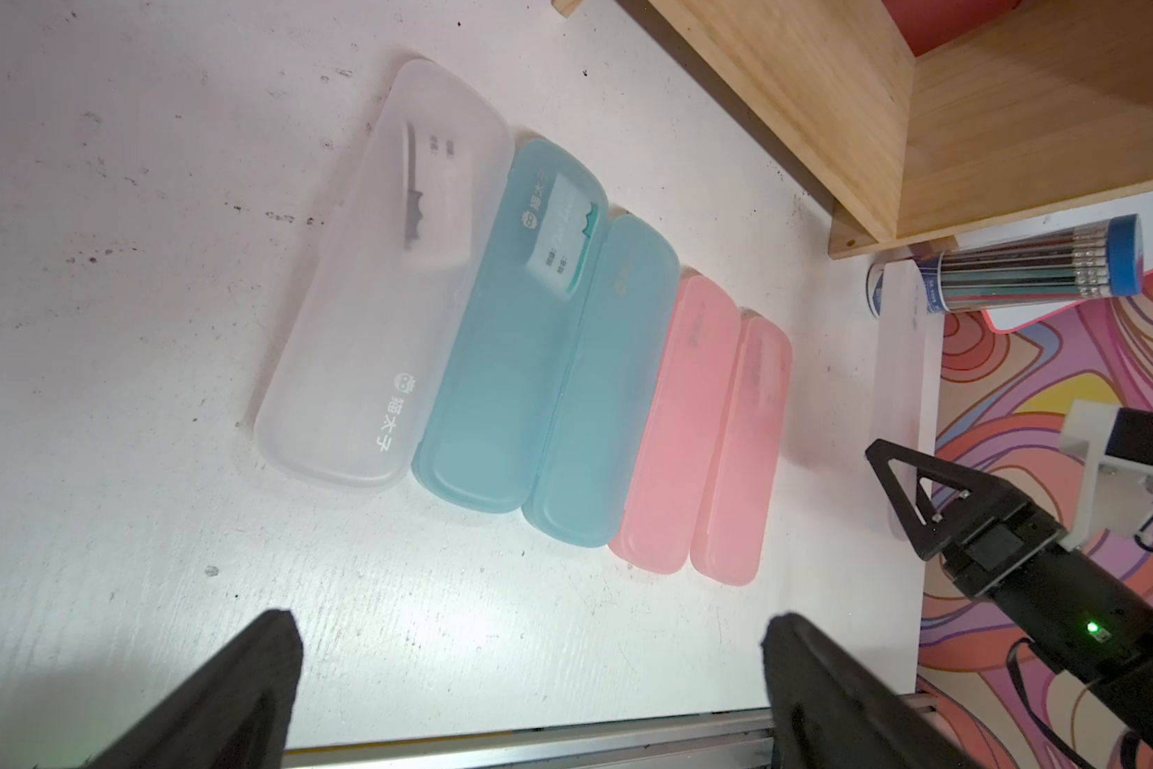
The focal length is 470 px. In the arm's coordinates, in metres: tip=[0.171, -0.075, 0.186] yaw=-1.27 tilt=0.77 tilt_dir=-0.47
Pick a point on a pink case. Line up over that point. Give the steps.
Pink case: at (682, 427)
Spot straight below the gripper: (354, 496)
Error right in the image ≈ 0.247 m
Error up in the image ≈ 0.026 m
Image right, in the arm's axes = (cos(yaw), sin(yaw)) = (cos(-1.27), sin(-1.27)) = (0.296, -0.955)
Image up, in the arm's axes = (-sin(yaw), cos(yaw)) = (0.955, 0.296)
Move = error right × image right + error up × image up = 0.247 × (0.296, -0.955) + 0.026 × (0.955, 0.296) = (0.098, -0.228) m
Target = tip + move = (0.171, -0.075) + (0.098, -0.228) = (0.269, -0.303) m
Distance to move = √(0.098² + (-0.228)²) = 0.248 m
Lined up to begin with (within 0.02 m)? 0.248 ≥ 0.02, so no
